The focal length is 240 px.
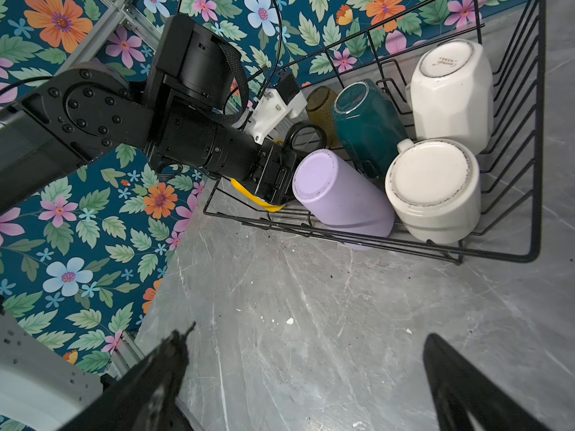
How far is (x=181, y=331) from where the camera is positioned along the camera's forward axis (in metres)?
0.553

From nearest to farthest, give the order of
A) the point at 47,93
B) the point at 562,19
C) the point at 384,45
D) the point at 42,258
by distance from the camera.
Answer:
the point at 47,93 → the point at 562,19 → the point at 384,45 → the point at 42,258

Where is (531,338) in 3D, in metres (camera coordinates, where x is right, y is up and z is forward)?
(0.226, -0.107, 0.213)

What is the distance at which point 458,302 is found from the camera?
258 millimetres

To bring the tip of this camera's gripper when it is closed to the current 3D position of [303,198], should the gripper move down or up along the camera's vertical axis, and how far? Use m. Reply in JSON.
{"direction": "up", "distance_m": 0.064}

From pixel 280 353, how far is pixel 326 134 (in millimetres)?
344

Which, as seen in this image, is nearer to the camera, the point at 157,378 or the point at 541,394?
the point at 157,378

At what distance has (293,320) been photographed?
38.3 centimetres

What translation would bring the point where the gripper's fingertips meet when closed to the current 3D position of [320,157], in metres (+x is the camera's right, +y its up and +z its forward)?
(0.032, 0.106, 0.163)

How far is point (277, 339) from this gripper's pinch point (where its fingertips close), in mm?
322

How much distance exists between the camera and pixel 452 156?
0.217 meters

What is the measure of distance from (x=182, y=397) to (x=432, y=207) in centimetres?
52.7

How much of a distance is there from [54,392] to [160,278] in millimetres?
484

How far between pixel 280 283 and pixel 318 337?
11.2cm

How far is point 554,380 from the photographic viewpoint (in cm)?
19.6

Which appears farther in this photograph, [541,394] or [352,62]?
[352,62]

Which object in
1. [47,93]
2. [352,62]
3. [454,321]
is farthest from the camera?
[352,62]

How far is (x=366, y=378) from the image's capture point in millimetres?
288

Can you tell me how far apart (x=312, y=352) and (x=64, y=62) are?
818mm

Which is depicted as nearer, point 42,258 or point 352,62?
point 352,62

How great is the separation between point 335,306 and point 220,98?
29.1 centimetres

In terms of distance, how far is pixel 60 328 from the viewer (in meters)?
0.634

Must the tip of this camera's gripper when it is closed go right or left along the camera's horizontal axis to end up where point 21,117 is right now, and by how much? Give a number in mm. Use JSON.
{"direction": "left", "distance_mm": 207}

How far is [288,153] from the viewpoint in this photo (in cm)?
31.1

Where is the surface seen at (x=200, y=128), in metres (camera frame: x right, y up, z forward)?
(-0.093, 0.090, 0.266)

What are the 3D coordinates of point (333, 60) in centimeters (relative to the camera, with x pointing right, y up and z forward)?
(11.4, 35.8, 57.8)

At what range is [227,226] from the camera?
1.989 feet
